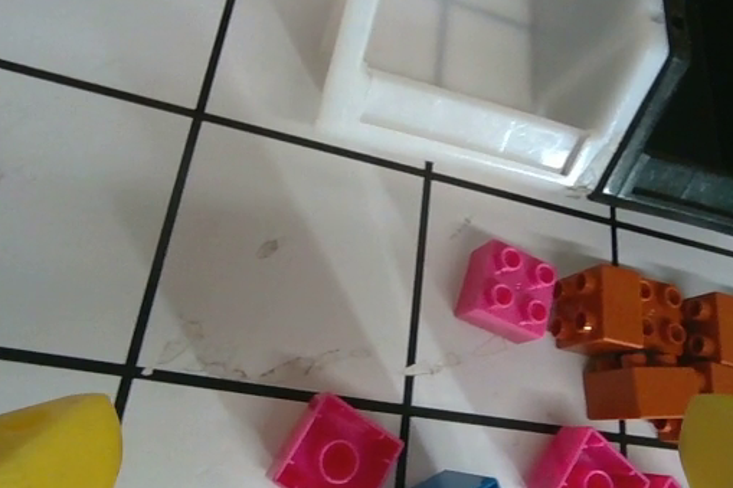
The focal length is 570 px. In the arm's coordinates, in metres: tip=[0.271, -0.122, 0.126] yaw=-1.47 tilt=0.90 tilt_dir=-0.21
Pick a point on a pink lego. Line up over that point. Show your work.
Pink lego: at (337, 457)
Where the gripper would land: (272, 431)
Error right in the picture ≈ 0.018 m
Error up in the picture ≈ -0.008 m
Picture right, in the arm's axes = (cos(yaw), sin(yaw)) = (cos(-1.47), sin(-1.47)) = (0.101, -0.995)
Picture up, in the arm's axes = (-sin(yaw), cos(yaw)) = (0.995, 0.101)
Move = error right * picture right + error up * picture up = 0.018 * (0.101, -0.995) + (-0.008) * (0.995, 0.101) = (-0.006, -0.019) m
New position = tip + move = (0.271, -0.122) + (-0.006, -0.019) = (0.265, -0.141) m
Distance to move = sqrt((-0.006)^2 + (-0.019)^2) = 0.01992 m
Lined up to begin with (within 0.02 m)? 0.01992 < 0.02, so yes
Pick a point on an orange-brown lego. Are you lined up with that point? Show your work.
Orange-brown lego: at (596, 308)
Where the gripper would land: (272, 431)
Error right in the picture ≈ 0.120 m
Error up in the picture ≈ 0.046 m
Picture right, in the arm's axes = (cos(yaw), sin(yaw)) = (cos(-1.47), sin(-1.47)) = (0.101, -0.995)
Picture up, in the arm's axes = (-sin(yaw), cos(yaw)) = (0.995, 0.101)
Move = error right * picture right + error up * picture up = 0.120 * (0.101, -0.995) + 0.046 * (0.995, 0.101) = (0.058, -0.115) m
New position = tip + move = (0.271, -0.122) + (0.058, -0.115) = (0.329, -0.237) m
Distance to move = sqrt(0.058^2 + (-0.115)^2) = 0.129 m
Lined up (within 0.02 m)? 0.129 >= 0.02, so no
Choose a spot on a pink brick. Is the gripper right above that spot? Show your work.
Pink brick: at (583, 484)
Where the gripper would land: (272, 431)
Error right in the picture ≈ 0.111 m
Error up in the picture ≈ -0.017 m
Picture right, in the arm's axes = (cos(yaw), sin(yaw)) = (cos(-1.47), sin(-1.47)) = (0.101, -0.995)
Picture up, in the arm's axes = (-sin(yaw), cos(yaw)) = (0.995, 0.101)
Move = error right * picture right + error up * picture up = 0.111 * (0.101, -0.995) + (-0.017) * (0.995, 0.101) = (-0.006, -0.112) m
New position = tip + move = (0.271, -0.122) + (-0.006, -0.112) = (0.265, -0.234) m
Distance to move = sqrt((-0.006)^2 + (-0.112)^2) = 0.112 m
Lined up (within 0.02 m)? 0.112 >= 0.02, so no
